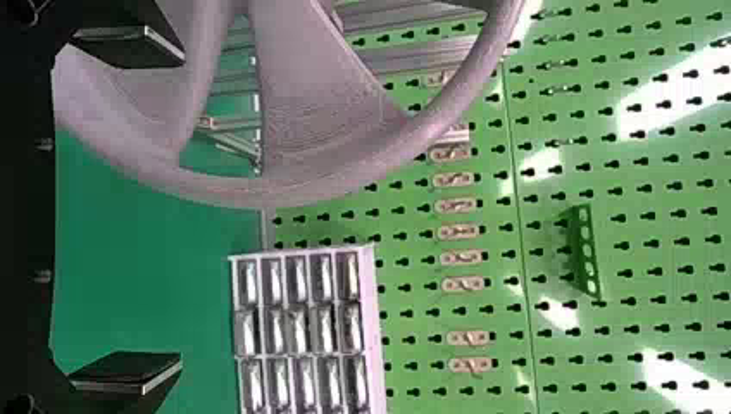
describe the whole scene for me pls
A gripper with two dark jaws on the left is facing a green pegboard. A large grey spoked wheel fills much of the top, with a pale compartmented tray of shiny items below it. A column of small tan pieces hangs on the board, and a green bracket with holes is further right.
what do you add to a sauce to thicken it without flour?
A cornstarch slurry
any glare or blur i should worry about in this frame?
Yes, there are bright blown-out reflections on the right side and the image is a bit soft overall.
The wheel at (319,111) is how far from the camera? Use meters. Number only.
0.205
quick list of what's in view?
A grey spoked wheel, a pale tray of shiny items, a green pegboard, small tan pieces on it, a green bracket with holes, some metal bars and dark gripper jaws.
